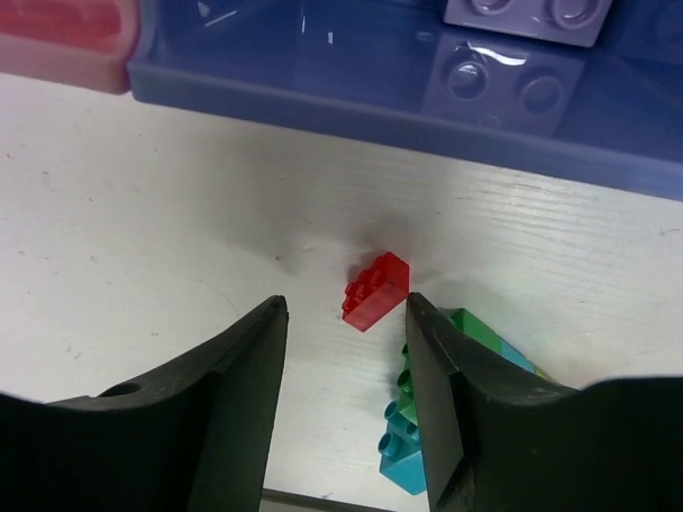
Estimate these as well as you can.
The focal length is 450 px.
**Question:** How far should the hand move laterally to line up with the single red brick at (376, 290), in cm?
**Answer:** Right by 1.0 cm

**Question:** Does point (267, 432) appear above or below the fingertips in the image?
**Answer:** Below

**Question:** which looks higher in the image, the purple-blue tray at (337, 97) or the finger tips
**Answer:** The purple-blue tray at (337, 97)

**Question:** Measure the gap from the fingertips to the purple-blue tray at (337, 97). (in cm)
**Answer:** Approx. 10.5 cm

